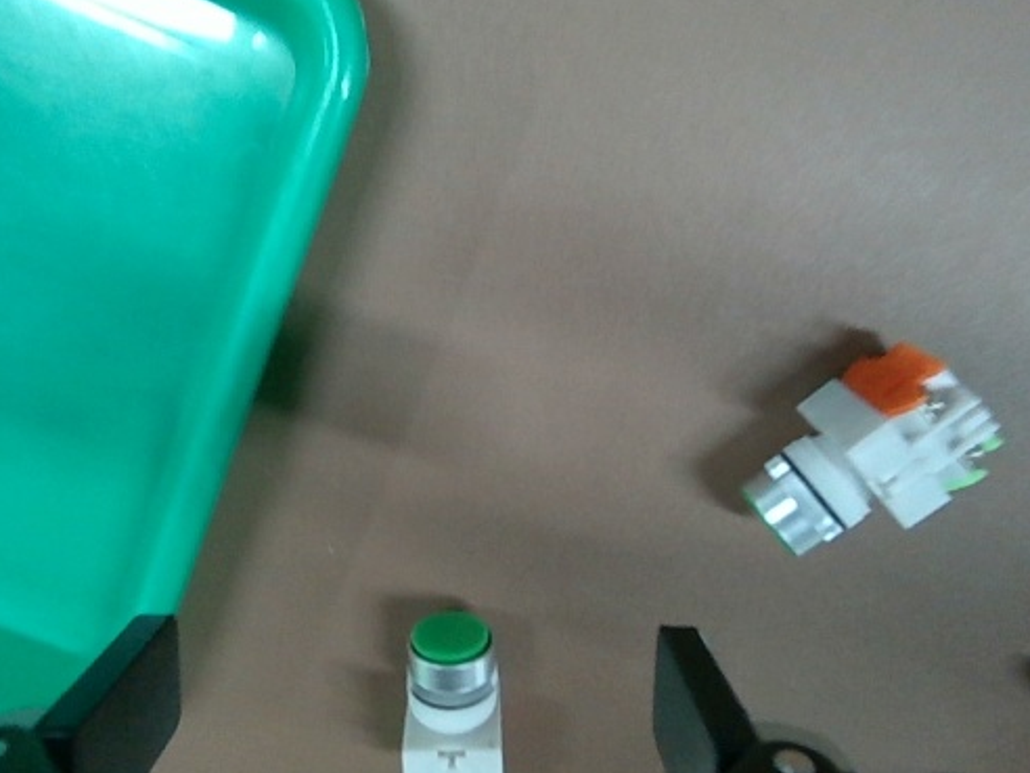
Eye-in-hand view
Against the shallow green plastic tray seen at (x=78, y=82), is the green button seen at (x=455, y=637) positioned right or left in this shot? right
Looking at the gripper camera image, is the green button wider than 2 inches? no
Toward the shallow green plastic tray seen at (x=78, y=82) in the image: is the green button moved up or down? up
